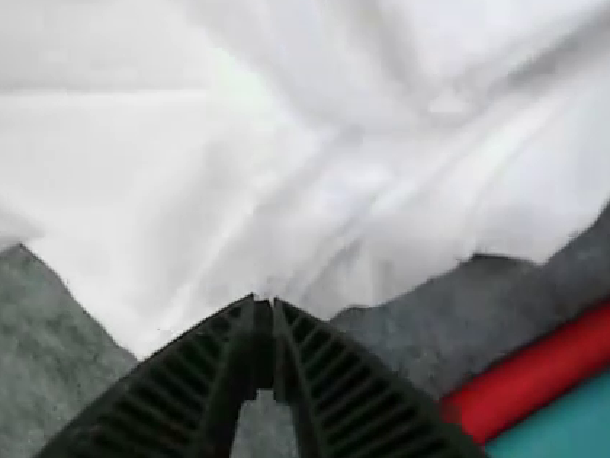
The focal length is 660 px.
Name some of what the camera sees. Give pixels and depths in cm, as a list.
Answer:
- white shirt (294, 77): 13.5 cm

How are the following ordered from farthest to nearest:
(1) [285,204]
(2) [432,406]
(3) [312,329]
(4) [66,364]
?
(4) [66,364]
(1) [285,204]
(3) [312,329]
(2) [432,406]

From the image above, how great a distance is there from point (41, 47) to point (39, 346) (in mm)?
97

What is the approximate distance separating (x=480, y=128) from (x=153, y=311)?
85 mm

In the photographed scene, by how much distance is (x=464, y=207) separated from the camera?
0.135 metres

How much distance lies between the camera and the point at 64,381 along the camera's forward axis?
0.682 ft

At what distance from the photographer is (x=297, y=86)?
0.447 ft

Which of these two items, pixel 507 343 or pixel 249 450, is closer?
pixel 507 343

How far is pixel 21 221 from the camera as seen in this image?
6.28 inches

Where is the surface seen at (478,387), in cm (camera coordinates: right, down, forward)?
(4.7, 4.3, 17.8)

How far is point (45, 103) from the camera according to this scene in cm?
15.1

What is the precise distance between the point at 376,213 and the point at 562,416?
0.237 ft

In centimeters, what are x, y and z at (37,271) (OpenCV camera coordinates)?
(-7.5, 1.2, 18.6)

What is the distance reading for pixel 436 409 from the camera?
0.098 meters

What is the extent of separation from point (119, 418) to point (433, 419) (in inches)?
1.78

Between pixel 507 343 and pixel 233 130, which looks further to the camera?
pixel 507 343

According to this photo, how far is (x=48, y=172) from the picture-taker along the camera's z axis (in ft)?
0.511

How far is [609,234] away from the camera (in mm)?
161
